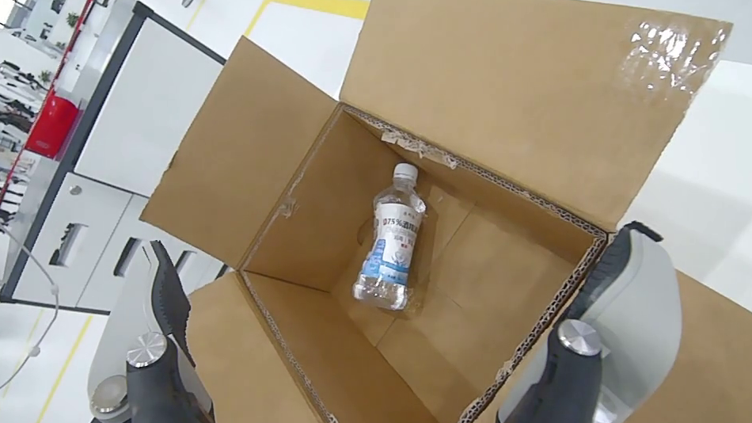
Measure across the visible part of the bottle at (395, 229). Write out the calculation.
Physical size: about 16.9 cm
Edges: (377, 306), (411, 165)
Size in pixels = sqrt((411 - 377)^2 + (306 - 165)^2) = 145 px
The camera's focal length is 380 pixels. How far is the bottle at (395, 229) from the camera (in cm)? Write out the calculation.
Depth = focal length * physical size / size in pixels = 380 * 16.9 / 145 = 44.3 cm
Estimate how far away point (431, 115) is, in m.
0.313
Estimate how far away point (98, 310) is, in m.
0.893
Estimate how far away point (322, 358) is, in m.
0.380
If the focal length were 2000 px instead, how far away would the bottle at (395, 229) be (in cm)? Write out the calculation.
Depth = focal length * physical size / size in pixels = 2000 * 16.9 / 145 = 233.1 cm
